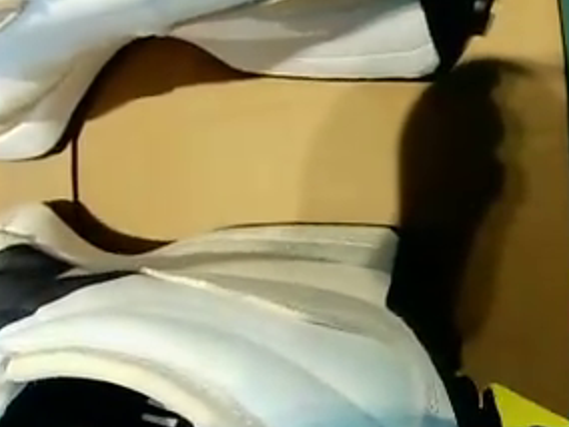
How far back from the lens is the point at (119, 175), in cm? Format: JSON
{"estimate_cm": 17.4}
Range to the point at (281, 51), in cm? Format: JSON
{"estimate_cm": 12.3}
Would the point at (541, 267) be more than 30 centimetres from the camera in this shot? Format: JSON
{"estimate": false}
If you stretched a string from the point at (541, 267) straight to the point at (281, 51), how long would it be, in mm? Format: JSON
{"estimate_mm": 110}
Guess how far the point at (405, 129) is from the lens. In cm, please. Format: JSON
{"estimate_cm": 13.2}
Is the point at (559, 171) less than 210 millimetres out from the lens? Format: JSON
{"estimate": true}
